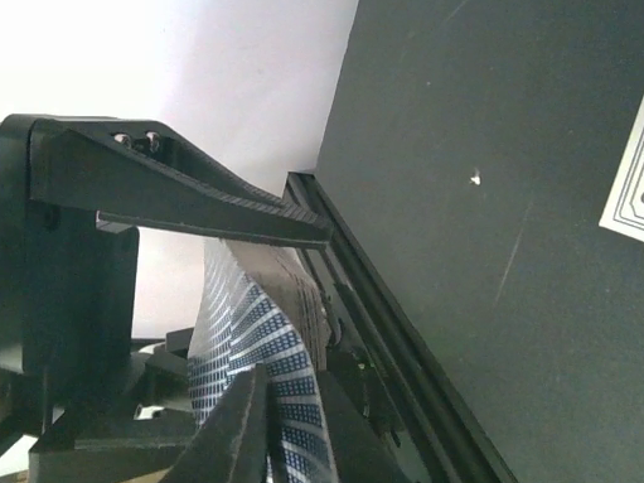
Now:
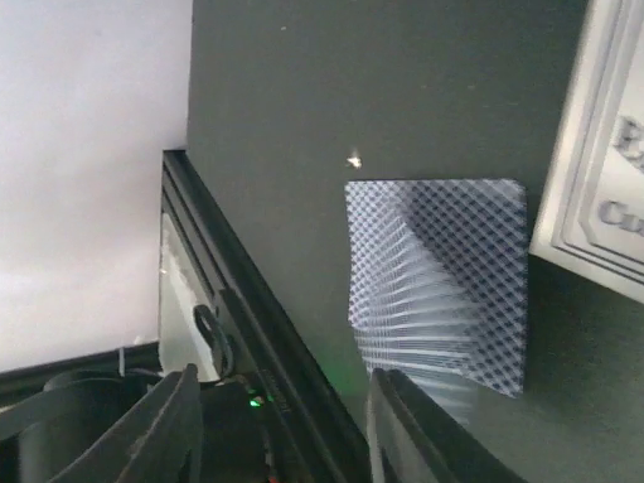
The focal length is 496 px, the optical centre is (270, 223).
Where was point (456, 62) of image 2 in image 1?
[562, 115]
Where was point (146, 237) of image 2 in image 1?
hidden
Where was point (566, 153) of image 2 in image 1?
[625, 165]
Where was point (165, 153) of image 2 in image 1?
[290, 174]
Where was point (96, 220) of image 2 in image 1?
hidden
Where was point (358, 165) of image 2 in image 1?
[478, 183]
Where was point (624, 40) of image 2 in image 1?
out of view
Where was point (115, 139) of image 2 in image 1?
[253, 156]
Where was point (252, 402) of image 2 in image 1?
[359, 365]
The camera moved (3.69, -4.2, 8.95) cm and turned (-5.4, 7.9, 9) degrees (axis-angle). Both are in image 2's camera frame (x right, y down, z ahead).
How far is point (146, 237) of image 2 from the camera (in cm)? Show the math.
Match in image 1: hidden, so can't triangulate
Depth by eye ≈ 57.6 cm
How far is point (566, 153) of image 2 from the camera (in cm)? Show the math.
Match in image 1: (625, 165)
Lens distortion: small
Corrected for the turn = (625, 165) rotated by (5.4, -7.9, -9) degrees = (521, 77)
Shift in y = 77 − 153 = -76 px
Pixels from centre = 77 − 223 = -146 px
Depth = (focal length × move down − pixels from centre × move ahead) ÷ shift = (496 × (-4.2) − (-146) × 8.95) ÷ (-76) = (-2083.2 − (-1306.7)) ÷ (-76) = -776.5 ÷ (-76) = 10.2 cm
